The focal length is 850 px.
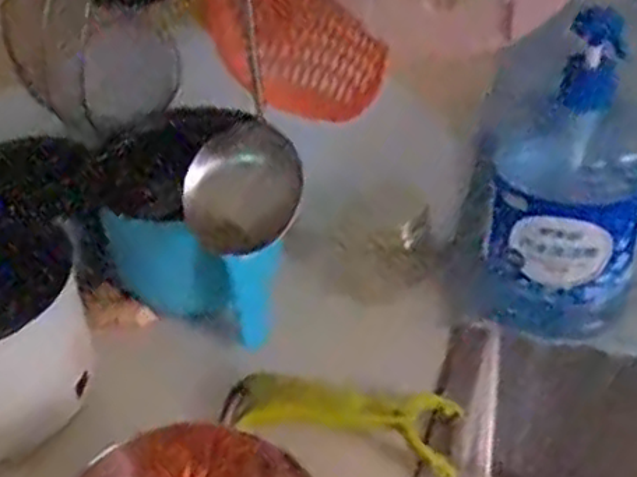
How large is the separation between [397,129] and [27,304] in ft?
1.072

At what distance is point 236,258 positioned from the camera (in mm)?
695

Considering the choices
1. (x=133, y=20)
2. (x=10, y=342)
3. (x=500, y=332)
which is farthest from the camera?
(x=500, y=332)

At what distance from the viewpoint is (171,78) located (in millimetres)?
580

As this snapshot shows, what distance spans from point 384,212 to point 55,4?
1.058ft

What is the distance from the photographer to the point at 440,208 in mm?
698

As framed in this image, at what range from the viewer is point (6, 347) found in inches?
23.28

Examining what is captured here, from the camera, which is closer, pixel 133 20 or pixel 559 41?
pixel 133 20

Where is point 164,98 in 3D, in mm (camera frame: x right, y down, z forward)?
(-108, -98, 590)

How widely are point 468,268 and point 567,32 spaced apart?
0.664 feet

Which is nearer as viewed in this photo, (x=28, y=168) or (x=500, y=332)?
(x=28, y=168)

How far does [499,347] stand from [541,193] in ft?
0.469

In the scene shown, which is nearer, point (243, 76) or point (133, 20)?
point (133, 20)

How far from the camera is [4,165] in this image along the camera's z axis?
0.601m

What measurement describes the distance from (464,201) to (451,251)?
44mm

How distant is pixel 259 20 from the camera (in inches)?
22.98

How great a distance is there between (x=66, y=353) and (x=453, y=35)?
1.213 ft

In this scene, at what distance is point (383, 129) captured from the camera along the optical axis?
0.664 metres

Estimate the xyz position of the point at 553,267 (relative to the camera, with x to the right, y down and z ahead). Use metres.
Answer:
(0.175, 0.021, 0.646)

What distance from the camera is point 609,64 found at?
2.024 feet

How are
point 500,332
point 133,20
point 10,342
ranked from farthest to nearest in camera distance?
1. point 500,332
2. point 10,342
3. point 133,20

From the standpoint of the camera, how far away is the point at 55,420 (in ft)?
2.149

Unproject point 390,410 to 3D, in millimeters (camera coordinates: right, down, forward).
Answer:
(51, 123, 617)
